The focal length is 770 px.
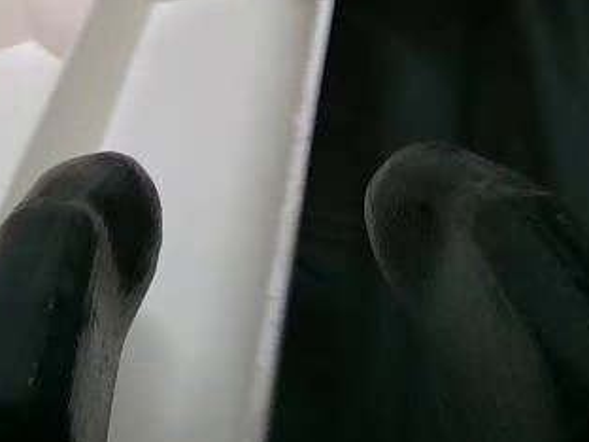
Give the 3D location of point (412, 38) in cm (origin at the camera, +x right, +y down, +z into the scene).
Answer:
(3.3, -5.1, 21.4)

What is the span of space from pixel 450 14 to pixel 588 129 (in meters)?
0.052

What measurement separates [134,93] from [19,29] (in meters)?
0.040

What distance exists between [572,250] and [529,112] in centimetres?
13.4

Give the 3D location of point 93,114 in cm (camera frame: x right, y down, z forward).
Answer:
(-4.7, -2.5, 17.4)

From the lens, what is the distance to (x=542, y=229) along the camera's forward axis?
0.075m

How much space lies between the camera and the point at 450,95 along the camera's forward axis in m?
0.201

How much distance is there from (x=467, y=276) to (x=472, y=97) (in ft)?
0.431

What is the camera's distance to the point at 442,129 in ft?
0.634

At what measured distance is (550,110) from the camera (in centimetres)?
19.9

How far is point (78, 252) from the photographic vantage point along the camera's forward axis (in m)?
0.072

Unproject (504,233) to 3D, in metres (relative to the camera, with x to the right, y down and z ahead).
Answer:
(0.020, 0.001, 0.076)

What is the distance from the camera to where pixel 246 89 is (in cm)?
19.0

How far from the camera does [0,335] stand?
0.061 m

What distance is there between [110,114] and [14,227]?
113mm

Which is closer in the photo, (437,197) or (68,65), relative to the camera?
(437,197)

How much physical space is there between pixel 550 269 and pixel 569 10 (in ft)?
0.573

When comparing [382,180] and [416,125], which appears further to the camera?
[416,125]

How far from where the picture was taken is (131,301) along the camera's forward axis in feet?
0.293

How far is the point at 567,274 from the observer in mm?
70
